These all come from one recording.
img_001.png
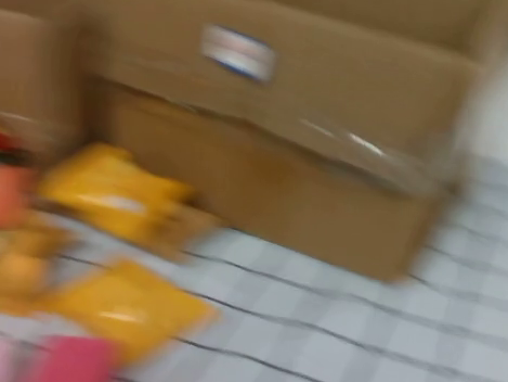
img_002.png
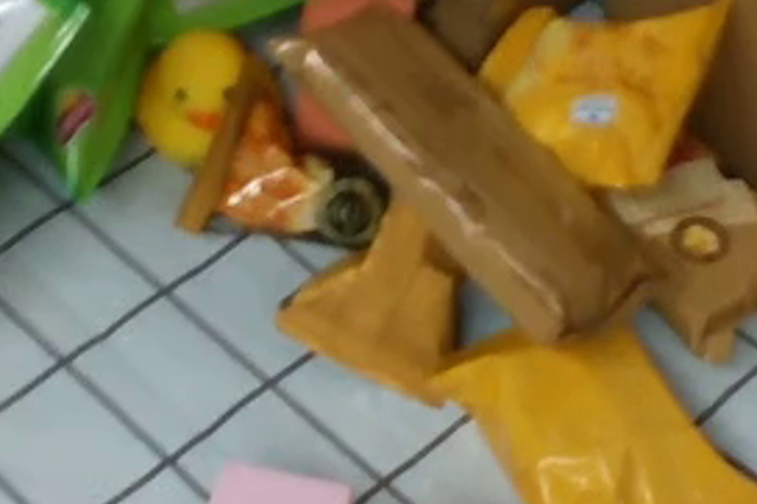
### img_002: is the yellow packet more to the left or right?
Right.

